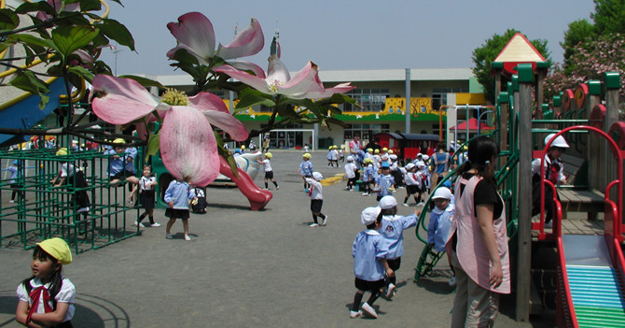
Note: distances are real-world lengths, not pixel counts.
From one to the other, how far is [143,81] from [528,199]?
4490mm

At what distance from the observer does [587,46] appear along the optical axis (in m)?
25.5

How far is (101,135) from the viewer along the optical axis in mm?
1651

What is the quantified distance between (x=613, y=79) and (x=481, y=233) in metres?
3.20

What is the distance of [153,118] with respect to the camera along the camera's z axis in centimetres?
113

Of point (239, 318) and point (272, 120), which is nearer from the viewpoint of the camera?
point (272, 120)

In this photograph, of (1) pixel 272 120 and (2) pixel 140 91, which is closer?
(2) pixel 140 91

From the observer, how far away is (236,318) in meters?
5.43

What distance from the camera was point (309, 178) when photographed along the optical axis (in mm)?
11039

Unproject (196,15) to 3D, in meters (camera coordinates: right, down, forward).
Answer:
(-0.27, -0.35, 1.24)

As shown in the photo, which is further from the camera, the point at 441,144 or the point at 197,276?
the point at 441,144

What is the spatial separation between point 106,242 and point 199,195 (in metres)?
3.17

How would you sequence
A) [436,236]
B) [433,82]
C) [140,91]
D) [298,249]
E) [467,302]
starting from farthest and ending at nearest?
[433,82], [298,249], [436,236], [467,302], [140,91]

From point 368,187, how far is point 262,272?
30.6ft

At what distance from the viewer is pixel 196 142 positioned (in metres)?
0.88

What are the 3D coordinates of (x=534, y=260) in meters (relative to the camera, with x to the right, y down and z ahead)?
(2.76, 1.20, 6.55)

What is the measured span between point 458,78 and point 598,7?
40.9 feet

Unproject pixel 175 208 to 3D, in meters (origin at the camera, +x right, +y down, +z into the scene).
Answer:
(-2.42, 0.79, 9.30)

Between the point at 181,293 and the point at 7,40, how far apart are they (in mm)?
4918

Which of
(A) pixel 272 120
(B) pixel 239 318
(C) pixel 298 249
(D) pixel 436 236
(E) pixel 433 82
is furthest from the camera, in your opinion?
(E) pixel 433 82

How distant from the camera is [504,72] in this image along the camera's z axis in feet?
41.0

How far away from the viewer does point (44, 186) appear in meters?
9.08

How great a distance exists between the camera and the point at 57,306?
11.6 feet
